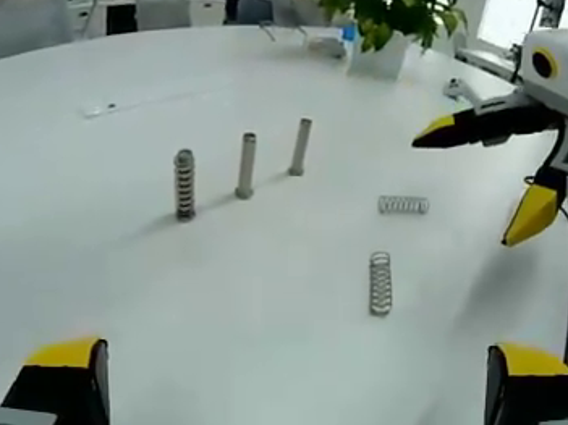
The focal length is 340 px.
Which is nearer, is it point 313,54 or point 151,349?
point 151,349

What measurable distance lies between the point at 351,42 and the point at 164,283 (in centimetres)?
127.4

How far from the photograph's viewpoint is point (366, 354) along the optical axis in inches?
7.61

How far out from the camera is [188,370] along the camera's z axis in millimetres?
170

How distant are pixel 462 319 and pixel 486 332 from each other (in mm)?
23

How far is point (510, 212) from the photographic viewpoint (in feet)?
1.158

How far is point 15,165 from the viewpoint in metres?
0.287

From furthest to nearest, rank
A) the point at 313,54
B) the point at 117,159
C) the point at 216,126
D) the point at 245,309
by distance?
the point at 313,54 → the point at 216,126 → the point at 117,159 → the point at 245,309

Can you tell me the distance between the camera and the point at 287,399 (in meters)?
0.165

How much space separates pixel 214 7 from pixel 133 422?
138.41 inches

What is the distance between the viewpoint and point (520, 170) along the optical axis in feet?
1.549

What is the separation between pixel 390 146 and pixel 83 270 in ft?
1.296

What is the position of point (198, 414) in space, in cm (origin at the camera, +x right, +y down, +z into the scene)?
(-4.5, 10.4, 15.1)

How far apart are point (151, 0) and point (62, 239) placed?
92.93 inches

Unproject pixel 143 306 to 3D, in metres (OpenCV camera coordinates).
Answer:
(-0.089, 0.060, 0.198)

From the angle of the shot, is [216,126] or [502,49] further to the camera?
[502,49]

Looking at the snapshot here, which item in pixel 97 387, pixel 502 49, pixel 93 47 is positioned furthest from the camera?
pixel 502 49

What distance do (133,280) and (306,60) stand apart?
761mm

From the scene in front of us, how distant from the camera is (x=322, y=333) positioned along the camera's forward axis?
7.99 inches

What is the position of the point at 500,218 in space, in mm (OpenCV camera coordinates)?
(250, 11, 340)

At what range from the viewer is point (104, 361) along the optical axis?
99 mm

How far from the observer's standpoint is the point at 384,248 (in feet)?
0.904

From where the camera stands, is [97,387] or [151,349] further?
[151,349]
